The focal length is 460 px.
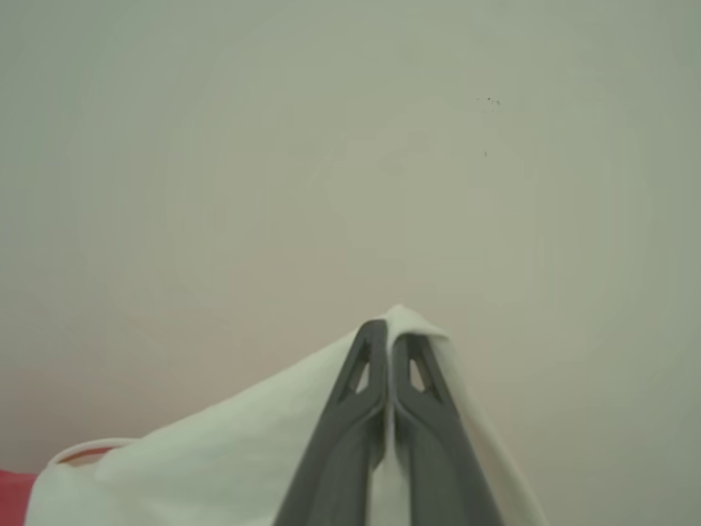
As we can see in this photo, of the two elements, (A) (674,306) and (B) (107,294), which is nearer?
(A) (674,306)

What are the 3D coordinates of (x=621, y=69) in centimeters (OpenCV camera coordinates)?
(14.8, -10.6, 24.5)

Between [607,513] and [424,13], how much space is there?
30.3cm

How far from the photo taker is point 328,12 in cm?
27.3

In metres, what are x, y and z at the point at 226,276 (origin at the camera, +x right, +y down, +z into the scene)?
(-0.072, 0.008, 0.283)

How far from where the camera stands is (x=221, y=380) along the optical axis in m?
0.293

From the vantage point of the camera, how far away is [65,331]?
0.316 m

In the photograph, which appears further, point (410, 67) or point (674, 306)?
point (410, 67)

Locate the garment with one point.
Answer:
[182, 501]

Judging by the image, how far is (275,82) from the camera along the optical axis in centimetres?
27.4

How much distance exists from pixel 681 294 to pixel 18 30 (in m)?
0.422

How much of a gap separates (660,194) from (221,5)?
0.916 ft

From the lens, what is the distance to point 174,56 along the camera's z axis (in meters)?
0.297

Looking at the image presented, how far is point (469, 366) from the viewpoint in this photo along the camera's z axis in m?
0.252

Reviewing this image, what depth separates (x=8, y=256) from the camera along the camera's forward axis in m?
0.320

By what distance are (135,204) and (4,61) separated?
0.117 m

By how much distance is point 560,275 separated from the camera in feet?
0.772

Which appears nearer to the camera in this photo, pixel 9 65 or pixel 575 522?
pixel 575 522
